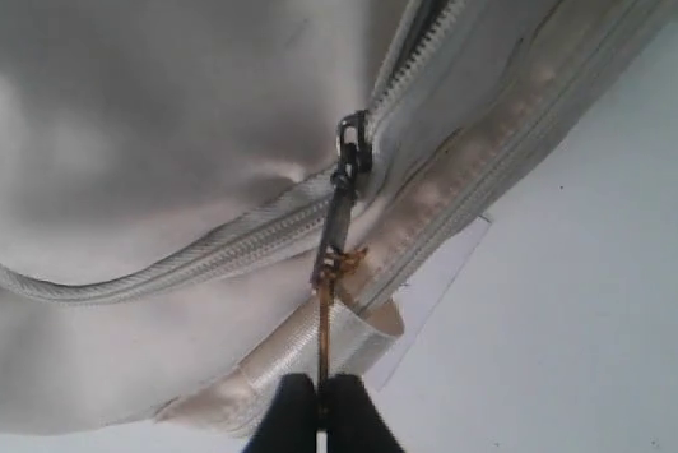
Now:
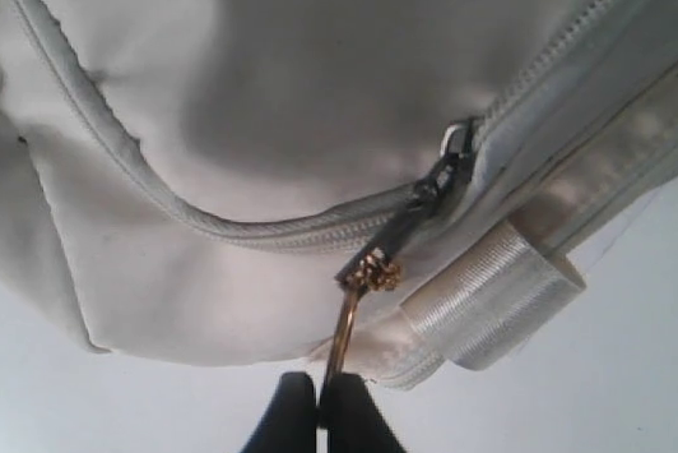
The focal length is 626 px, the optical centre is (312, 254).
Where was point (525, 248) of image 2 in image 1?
[341, 308]
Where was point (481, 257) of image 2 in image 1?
[305, 317]
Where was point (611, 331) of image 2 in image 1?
[456, 356]
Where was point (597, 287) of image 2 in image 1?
[440, 318]
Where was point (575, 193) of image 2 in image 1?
[377, 255]
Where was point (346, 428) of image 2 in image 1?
on the gripper
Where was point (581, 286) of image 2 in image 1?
[397, 333]
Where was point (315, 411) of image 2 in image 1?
on the gripper
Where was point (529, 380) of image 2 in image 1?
[392, 409]
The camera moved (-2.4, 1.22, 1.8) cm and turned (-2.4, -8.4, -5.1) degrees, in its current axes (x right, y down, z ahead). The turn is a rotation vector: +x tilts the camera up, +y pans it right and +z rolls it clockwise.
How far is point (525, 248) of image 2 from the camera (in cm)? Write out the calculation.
Same point in image 1: (341, 308)
Lens distortion: small
With the camera's turn undone = (341, 308) rotated by (2.4, 8.4, 5.1) degrees = (430, 289)
Shift in x = 430 − 525 = -95 px
Pixels from centre = 430 − 312 = 118 px
Depth = (focal length × move right − pixels from centre × move ahead) / shift = (626 × (-2.4) − 118 × 1.8) / (-95) = (-1502.4 − 212.4) / (-95) = -1714.8 / (-95) = 18.1 cm
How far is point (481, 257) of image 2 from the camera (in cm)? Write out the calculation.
Same point in image 1: (305, 317)
Lens distortion: small
With the camera's turn undone = (305, 317) rotated by (2.4, 8.4, 5.1) degrees = (393, 294)
Shift in x = 393 − 481 = -88 px
Pixels from centre = 393 − 312 = 81 px
Depth = (focal length × move right − pixels from centre × move ahead) / shift = (626 × (-2.4) − 81 × 1.8) / (-88) = (-1502.4 − 145.8) / (-88) = -1648.2 / (-88) = 18.7 cm
